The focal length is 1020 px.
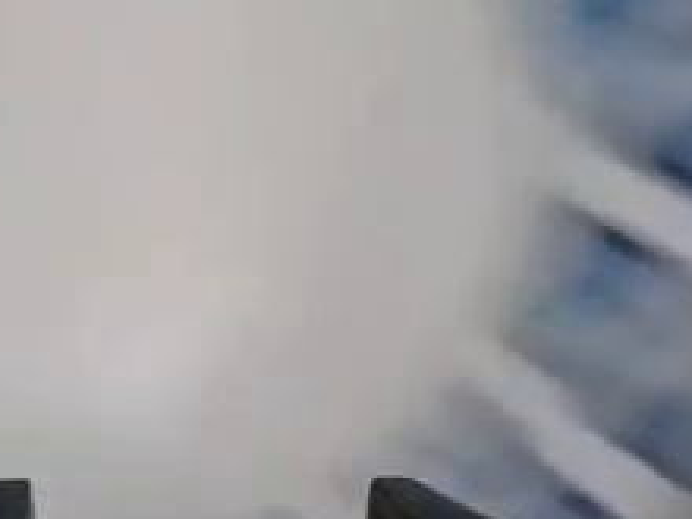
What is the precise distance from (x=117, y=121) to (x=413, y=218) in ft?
0.191

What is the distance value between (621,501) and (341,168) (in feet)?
0.240

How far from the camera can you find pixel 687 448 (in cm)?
17.8

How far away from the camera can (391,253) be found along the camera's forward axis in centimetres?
18.7

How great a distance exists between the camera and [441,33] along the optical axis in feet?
0.624

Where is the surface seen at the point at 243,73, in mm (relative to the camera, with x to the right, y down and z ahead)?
(-20, -34, 194)

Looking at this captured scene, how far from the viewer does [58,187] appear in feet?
0.630

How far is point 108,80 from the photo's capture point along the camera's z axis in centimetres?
19.4

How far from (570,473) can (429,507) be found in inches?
3.27

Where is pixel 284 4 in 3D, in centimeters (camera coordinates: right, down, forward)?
(-1.2, -4.7, 19.4)

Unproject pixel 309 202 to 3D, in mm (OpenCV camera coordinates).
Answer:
(-7, -10, 190)

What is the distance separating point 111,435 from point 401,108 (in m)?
0.079

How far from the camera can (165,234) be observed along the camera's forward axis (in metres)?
0.191

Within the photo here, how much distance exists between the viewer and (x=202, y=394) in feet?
0.615

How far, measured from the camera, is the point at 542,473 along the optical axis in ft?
0.581

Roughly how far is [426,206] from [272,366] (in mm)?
39

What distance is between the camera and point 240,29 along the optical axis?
0.638 feet
